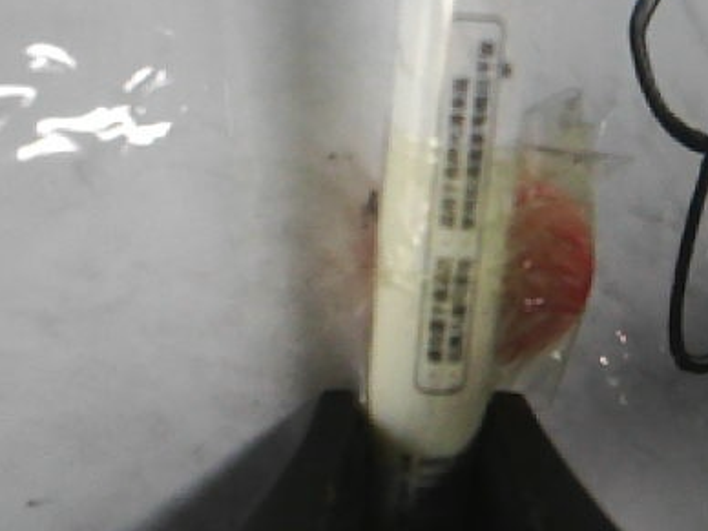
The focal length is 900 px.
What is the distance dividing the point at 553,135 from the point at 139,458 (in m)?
0.08

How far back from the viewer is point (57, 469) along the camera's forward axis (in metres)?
0.11

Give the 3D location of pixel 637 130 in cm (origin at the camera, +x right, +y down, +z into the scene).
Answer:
(5.0, -2.4, 15.6)

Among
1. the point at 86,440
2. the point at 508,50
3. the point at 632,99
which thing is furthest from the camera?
the point at 632,99

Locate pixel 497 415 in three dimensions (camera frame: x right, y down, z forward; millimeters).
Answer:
(17, 17, 106)

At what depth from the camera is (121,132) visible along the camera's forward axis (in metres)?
0.11

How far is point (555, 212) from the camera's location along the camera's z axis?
0.396ft

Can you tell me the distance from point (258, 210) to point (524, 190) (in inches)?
1.39

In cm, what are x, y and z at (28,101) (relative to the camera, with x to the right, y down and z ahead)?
(-3.5, -1.8, 10.1)

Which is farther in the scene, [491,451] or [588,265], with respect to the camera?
[588,265]

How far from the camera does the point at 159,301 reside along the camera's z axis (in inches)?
4.52

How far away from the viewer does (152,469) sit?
0.12 m

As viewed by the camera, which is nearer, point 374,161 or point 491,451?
point 491,451

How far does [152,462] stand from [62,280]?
0.090 feet

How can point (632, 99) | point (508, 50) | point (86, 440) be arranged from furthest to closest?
1. point (632, 99)
2. point (86, 440)
3. point (508, 50)

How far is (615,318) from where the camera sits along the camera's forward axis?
0.536 feet

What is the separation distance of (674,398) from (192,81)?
0.389 ft

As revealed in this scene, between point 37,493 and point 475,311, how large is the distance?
0.06 meters

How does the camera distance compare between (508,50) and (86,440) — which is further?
(86,440)

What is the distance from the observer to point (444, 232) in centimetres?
9.5

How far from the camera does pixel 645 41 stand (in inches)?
5.97

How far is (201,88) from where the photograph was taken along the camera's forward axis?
0.364ft
